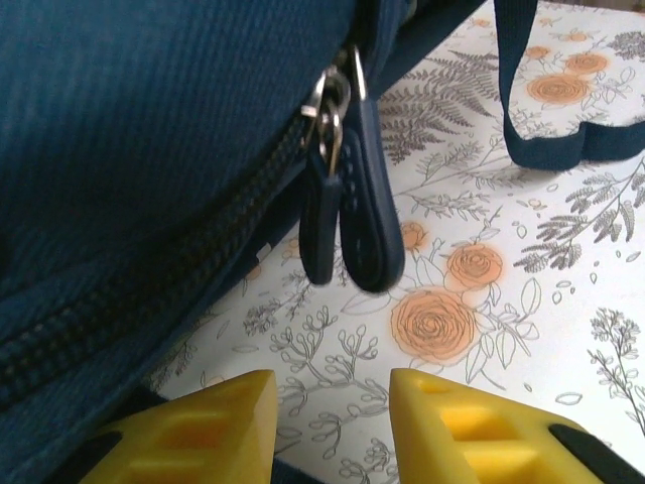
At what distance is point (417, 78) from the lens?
330 mm

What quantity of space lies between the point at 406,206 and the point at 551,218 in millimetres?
79

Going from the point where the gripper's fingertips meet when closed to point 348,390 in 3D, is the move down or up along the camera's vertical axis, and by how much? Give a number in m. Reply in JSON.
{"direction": "down", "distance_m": 0.031}

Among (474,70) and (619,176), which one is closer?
(619,176)

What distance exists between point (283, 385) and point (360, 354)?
38mm

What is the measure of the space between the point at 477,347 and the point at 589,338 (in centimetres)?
4.7

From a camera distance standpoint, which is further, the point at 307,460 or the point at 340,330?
the point at 340,330

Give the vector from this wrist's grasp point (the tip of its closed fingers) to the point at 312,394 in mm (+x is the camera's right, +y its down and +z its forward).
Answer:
(-8, 34, 82)

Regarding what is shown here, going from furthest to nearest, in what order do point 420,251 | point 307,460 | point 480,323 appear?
point 420,251, point 480,323, point 307,460

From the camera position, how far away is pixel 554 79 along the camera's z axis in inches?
11.61

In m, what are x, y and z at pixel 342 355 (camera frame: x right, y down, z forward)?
(0.008, 0.053, 0.185)

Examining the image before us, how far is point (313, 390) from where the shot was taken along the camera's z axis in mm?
176

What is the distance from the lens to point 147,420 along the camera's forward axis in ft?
0.221

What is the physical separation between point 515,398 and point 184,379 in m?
0.150

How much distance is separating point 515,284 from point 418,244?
2.10 inches

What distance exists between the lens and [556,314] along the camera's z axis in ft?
0.586

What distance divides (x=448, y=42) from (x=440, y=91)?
8.3 cm

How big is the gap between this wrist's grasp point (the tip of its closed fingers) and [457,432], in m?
0.031

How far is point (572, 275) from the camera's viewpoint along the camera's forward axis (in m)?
0.189

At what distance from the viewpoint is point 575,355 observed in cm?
16.5

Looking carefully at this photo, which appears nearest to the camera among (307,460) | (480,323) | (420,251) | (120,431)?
(120,431)

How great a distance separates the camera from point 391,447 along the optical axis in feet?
0.511

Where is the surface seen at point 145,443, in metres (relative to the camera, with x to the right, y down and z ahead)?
(-0.028, 0.031, 0.061)

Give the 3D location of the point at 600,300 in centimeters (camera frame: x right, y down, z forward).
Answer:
(12.6, 2.7, 17.9)

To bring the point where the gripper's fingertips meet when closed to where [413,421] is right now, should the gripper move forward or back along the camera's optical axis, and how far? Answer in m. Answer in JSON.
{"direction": "back", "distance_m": 0.024}

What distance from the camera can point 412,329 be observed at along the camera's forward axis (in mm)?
187

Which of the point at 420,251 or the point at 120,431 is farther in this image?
the point at 420,251
